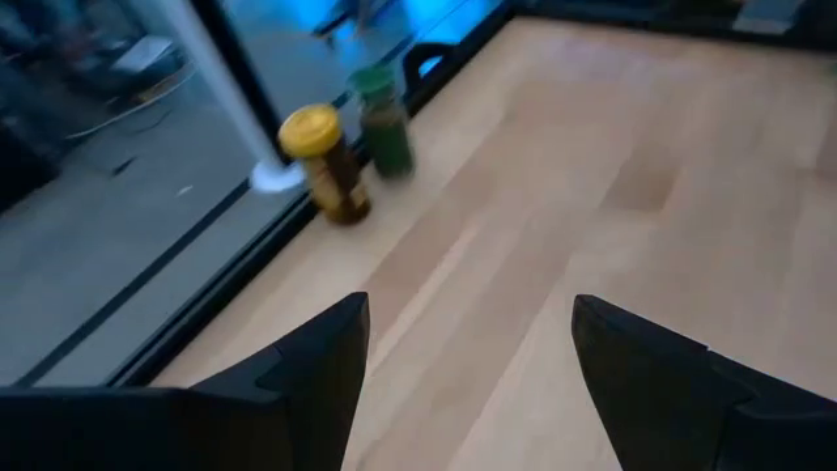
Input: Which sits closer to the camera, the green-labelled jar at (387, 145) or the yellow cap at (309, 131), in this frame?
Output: The yellow cap
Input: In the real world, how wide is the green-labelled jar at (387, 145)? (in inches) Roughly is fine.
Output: 2 inches
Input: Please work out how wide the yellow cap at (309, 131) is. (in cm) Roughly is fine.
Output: 5 centimeters
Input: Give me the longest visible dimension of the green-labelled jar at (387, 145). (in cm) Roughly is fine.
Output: 11 centimeters
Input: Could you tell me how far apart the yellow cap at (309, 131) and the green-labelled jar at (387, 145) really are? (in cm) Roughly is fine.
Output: 9 centimeters
